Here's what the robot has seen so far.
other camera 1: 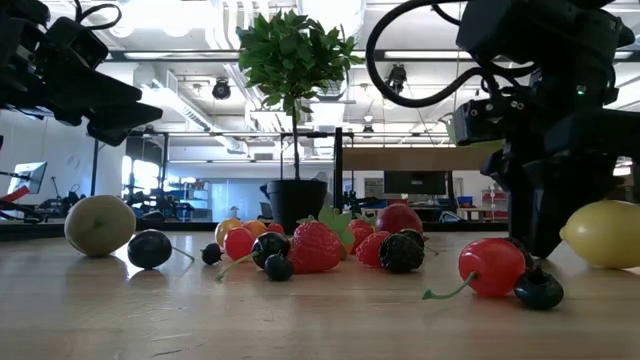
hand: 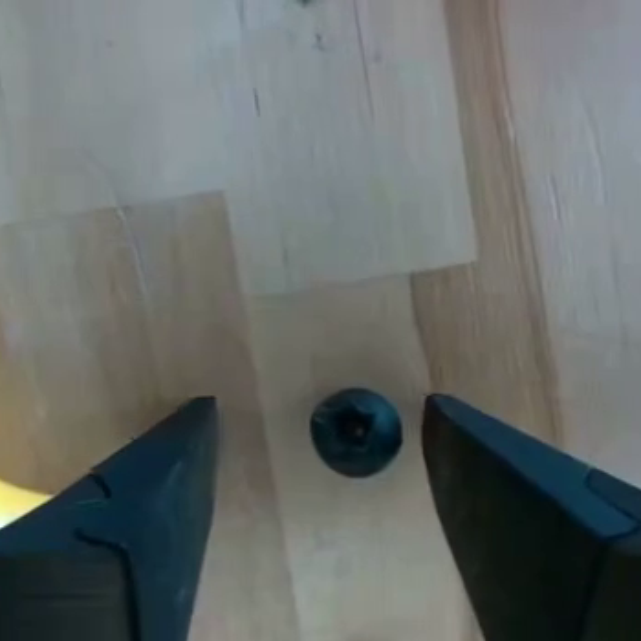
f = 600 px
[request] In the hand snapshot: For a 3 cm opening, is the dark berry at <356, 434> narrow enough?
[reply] Yes.
